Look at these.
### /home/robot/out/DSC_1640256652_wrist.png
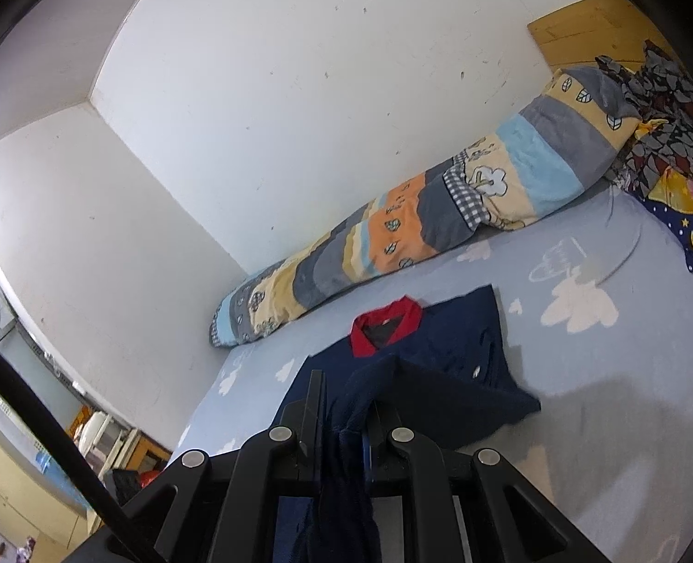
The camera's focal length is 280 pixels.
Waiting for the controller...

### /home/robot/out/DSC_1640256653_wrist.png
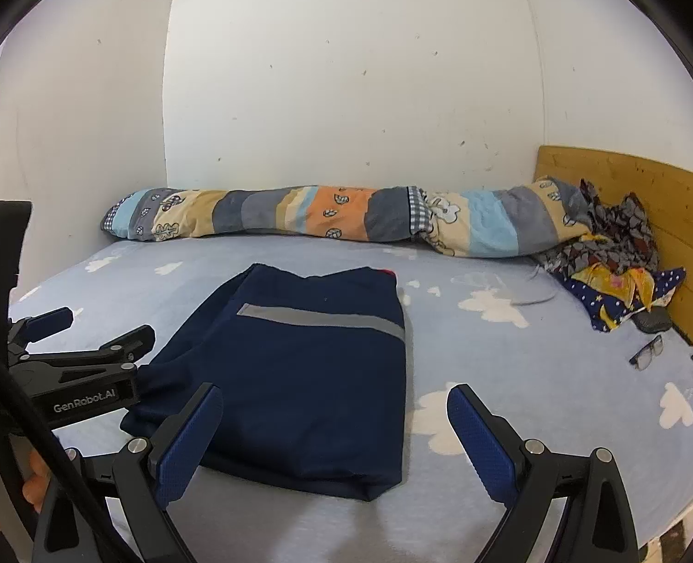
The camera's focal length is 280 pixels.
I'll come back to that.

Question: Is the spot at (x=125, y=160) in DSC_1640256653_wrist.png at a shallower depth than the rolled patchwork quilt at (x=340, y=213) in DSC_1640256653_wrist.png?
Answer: No

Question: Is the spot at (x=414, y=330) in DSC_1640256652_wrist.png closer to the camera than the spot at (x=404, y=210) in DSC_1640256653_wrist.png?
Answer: Yes

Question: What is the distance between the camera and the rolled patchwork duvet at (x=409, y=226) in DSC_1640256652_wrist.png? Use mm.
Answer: 714

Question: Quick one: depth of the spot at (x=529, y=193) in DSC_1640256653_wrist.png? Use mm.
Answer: 668

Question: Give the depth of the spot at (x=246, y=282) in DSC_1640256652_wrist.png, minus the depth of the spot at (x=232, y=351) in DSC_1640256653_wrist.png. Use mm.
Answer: 1087

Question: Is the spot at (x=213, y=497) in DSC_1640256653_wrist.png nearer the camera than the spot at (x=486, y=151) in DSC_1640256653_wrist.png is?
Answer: Yes

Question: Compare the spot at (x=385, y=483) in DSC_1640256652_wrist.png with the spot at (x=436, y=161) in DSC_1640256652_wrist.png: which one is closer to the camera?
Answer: spot at (x=385, y=483) in DSC_1640256652_wrist.png

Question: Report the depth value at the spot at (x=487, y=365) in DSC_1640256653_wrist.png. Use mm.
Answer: 316

